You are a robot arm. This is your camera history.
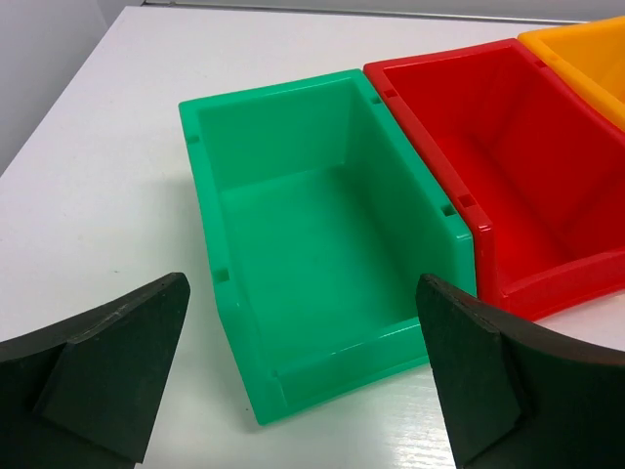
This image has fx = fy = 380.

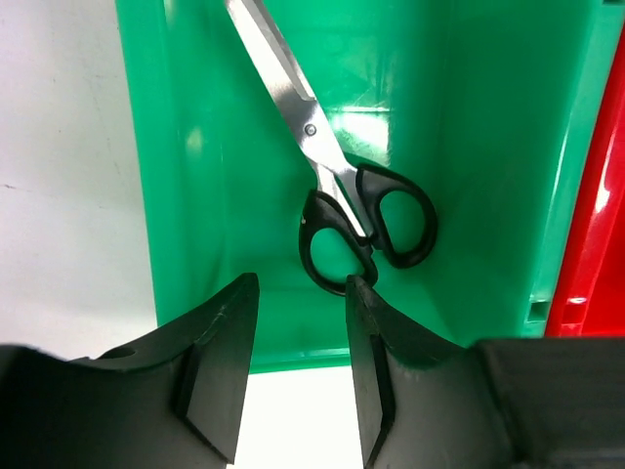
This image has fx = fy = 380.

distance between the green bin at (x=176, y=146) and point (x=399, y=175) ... 10 cm
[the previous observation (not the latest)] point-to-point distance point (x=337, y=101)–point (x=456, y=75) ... 9 cm
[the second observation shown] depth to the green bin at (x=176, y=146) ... 9 cm
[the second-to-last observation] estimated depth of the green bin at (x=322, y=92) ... 24 cm
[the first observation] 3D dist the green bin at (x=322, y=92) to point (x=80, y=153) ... 22 cm
